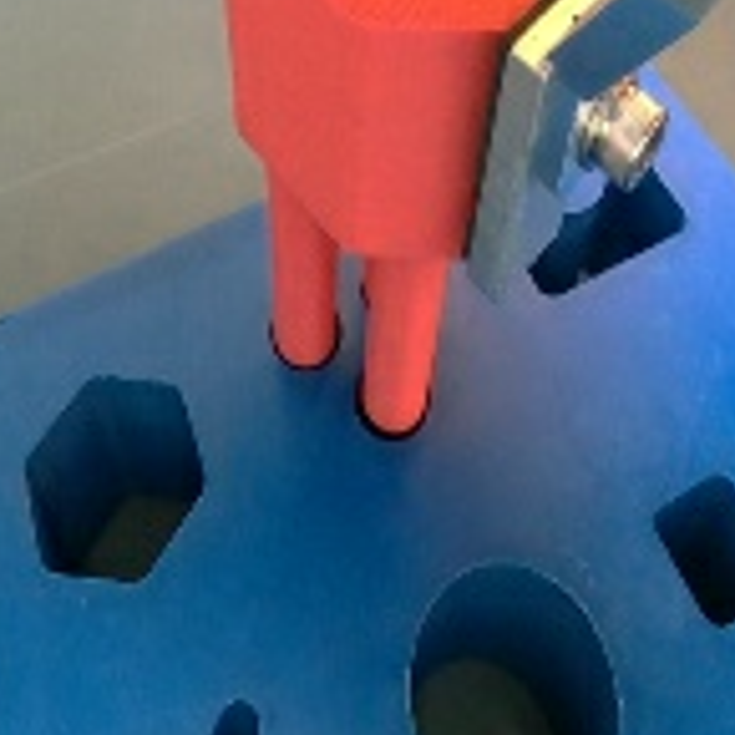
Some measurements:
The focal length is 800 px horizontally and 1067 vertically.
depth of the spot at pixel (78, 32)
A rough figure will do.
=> About 33 cm
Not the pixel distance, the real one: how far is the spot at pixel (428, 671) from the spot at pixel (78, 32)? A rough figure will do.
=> About 25 cm
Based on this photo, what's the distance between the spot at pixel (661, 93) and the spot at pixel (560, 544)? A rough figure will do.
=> About 12 cm
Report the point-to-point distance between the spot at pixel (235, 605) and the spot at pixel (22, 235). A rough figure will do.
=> About 16 cm
